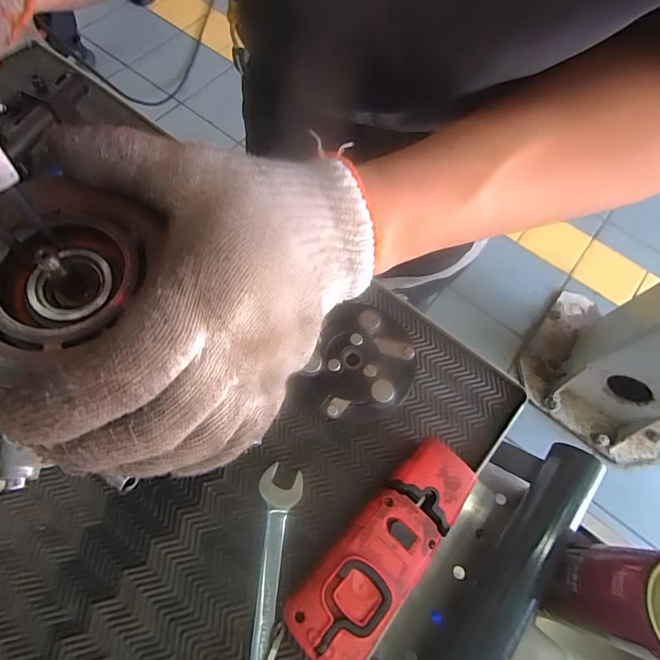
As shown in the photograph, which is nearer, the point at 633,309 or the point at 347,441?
the point at 347,441

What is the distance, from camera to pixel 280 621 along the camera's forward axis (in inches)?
11.06

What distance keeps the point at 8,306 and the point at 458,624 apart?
1.255ft

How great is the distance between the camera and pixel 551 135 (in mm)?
219

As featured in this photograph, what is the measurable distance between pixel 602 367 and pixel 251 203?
1158mm

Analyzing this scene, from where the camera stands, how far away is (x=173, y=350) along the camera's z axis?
143 mm

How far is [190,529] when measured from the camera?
30.6cm

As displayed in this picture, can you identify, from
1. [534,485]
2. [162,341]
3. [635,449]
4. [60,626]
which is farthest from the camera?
[635,449]

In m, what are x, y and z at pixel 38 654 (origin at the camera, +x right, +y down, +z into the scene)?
(-0.186, 0.207, 0.266)

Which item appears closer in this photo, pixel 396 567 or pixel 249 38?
pixel 249 38

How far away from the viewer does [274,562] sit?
30.4cm

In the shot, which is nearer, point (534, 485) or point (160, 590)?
point (160, 590)

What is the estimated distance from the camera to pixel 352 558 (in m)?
0.28

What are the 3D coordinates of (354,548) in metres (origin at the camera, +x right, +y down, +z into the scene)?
(0.016, 0.147, 0.287)

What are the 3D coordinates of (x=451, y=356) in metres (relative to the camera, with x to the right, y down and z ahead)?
(0.106, 0.023, 0.379)

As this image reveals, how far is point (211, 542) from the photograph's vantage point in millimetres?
305

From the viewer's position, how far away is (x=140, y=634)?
0.903ft

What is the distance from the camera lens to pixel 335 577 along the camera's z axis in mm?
279

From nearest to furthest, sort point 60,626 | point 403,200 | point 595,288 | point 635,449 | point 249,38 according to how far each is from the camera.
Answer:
point 403,200
point 249,38
point 60,626
point 635,449
point 595,288

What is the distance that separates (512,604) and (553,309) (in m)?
1.19

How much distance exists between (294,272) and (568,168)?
162 millimetres

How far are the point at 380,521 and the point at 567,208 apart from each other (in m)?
0.23

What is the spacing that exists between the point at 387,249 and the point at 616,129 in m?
0.13
